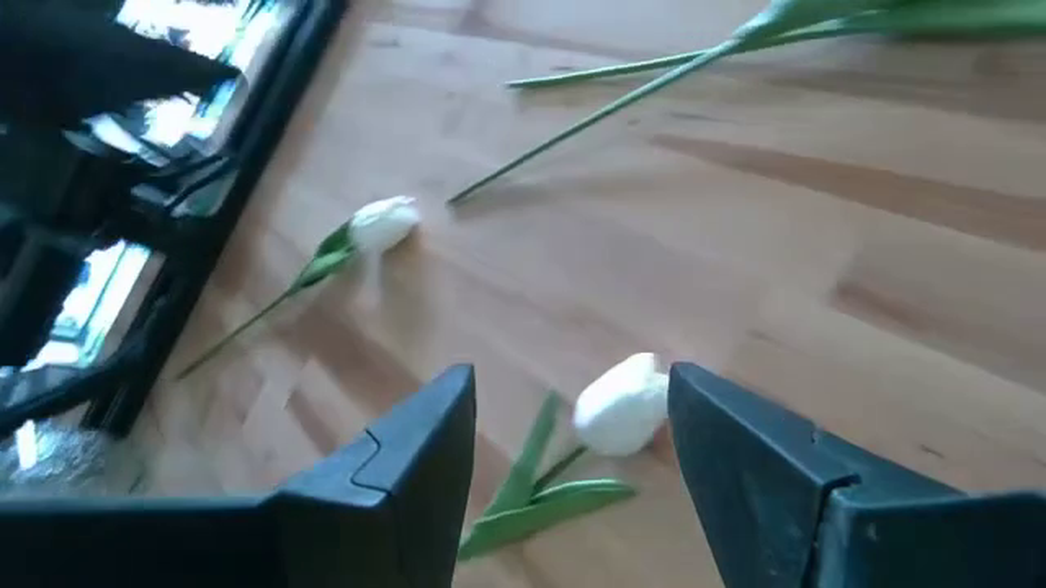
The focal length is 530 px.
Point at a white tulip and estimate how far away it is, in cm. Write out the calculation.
Pixel: (623, 402)
Opposite edges: (602, 377), (650, 439)
Size in the image = √((650 − 602)² + (439 − 377)²) = 78 px
Actual size ≈ 3.1 cm
Distance from the camera = focal length × actual size ÷ size in the image = 530 × 3.1 ÷ 78 = 21.1 cm
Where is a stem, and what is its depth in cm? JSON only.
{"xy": [721, 51], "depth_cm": 25.1}
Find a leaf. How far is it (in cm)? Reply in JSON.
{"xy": [507, 528], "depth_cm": 26.0}
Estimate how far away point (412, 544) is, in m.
0.06
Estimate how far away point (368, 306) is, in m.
0.38
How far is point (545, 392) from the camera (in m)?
0.27
